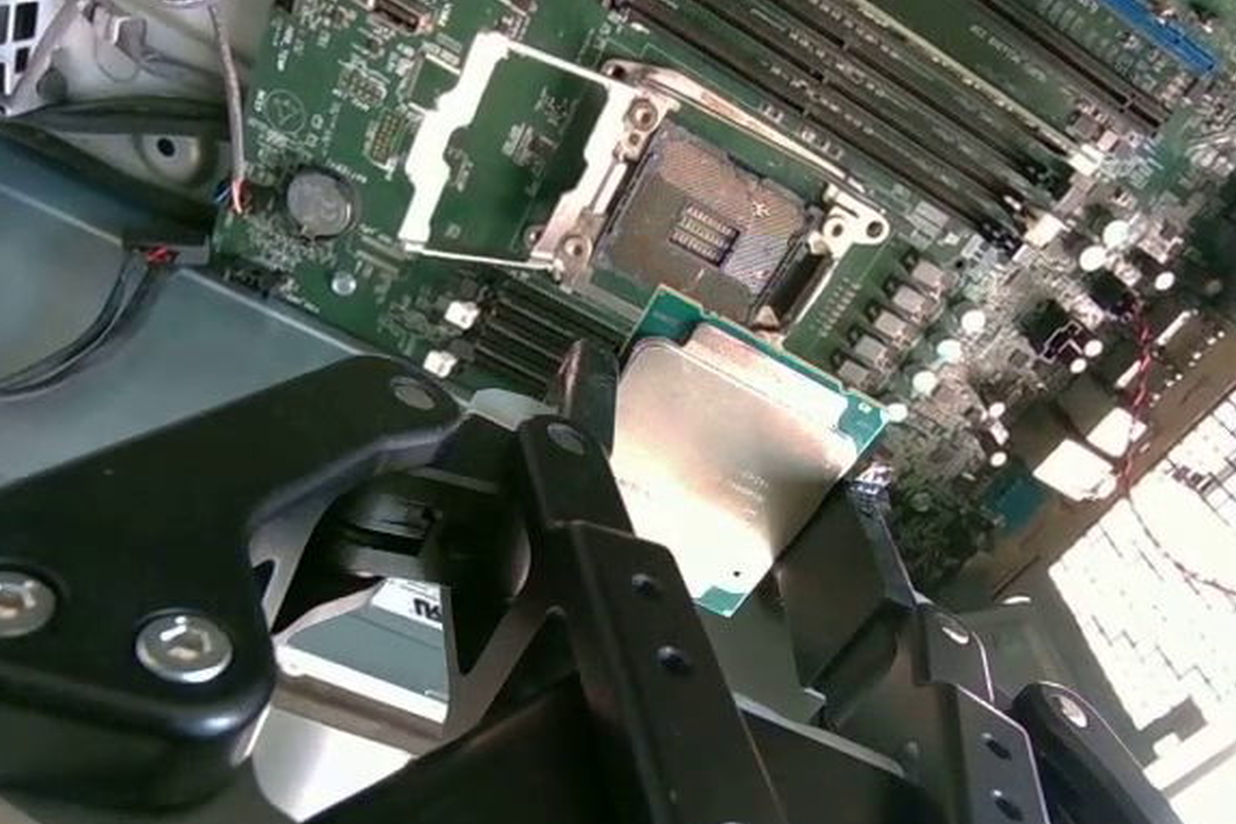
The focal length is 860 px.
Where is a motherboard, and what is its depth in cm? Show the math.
Position in the image: (939, 197)
Edges: (255, 289), (1178, 289)
Size in the image = 1178 − 255 = 923 px
Actual size ≈ 31.1 cm
Depth = focal length × actual size ÷ size in the image = 860 × 31.1 ÷ 923 = 29.0 cm
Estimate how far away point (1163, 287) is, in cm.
27.3
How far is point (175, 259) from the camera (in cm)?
27.1
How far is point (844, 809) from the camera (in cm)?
8.3
